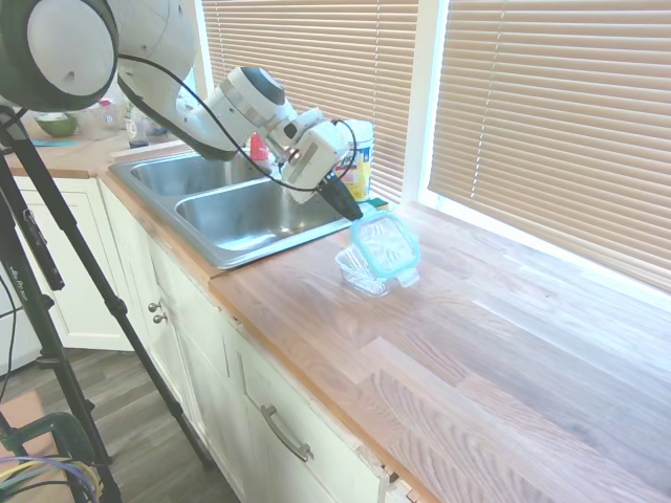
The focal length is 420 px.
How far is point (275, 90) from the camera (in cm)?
69.4
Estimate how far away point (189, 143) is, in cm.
66.7
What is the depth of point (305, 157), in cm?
77.6
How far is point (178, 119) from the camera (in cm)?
61.3
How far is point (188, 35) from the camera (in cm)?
49.5
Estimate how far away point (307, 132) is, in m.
0.719
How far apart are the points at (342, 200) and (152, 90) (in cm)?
37.0
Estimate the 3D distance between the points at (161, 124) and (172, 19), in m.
0.167
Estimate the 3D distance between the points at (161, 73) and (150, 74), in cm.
1.3
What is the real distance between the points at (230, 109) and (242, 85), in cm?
4.3
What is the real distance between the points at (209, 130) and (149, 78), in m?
0.184
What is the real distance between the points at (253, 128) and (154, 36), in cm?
25.8
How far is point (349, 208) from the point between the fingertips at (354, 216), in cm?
2.3
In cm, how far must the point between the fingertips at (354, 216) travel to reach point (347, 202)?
3.2
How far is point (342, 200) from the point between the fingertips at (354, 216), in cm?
4.2
